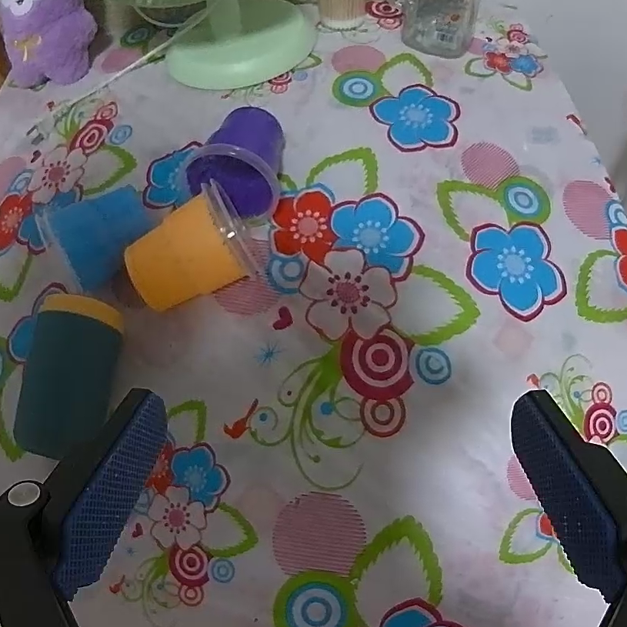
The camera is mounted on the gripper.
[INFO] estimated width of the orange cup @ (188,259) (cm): 6.1
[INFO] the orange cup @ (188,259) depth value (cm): 30.1
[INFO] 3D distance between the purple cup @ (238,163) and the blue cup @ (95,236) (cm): 12.0
